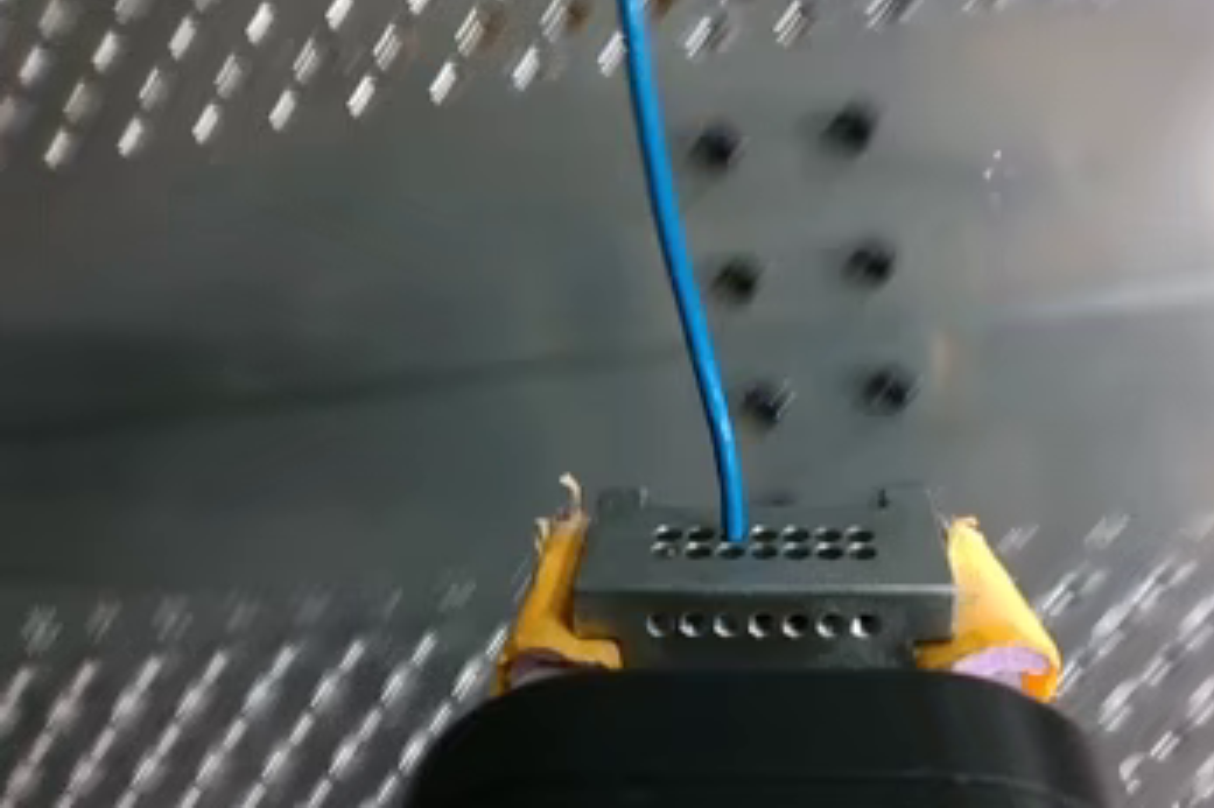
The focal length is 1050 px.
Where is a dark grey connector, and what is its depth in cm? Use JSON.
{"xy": [767, 561], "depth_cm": 11.5}
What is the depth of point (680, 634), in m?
0.112
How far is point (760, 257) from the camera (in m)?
0.239
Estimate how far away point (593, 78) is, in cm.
23.5
